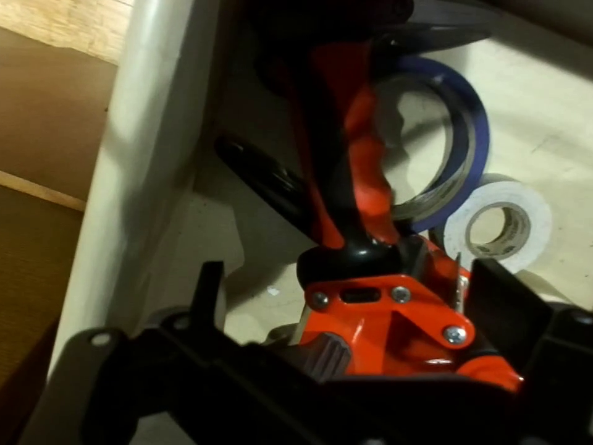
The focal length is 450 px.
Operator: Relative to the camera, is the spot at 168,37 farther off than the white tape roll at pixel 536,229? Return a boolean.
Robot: false
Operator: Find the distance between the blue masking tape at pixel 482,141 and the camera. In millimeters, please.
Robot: 245 millimeters.
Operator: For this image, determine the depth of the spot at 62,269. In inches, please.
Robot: Around 9.6 inches.
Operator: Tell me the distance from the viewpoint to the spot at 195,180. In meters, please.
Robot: That's 0.267 meters.
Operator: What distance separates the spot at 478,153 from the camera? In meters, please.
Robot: 0.248 meters from the camera.
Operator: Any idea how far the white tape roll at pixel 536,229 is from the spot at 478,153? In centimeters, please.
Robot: Around 5.9 centimeters, point to point.
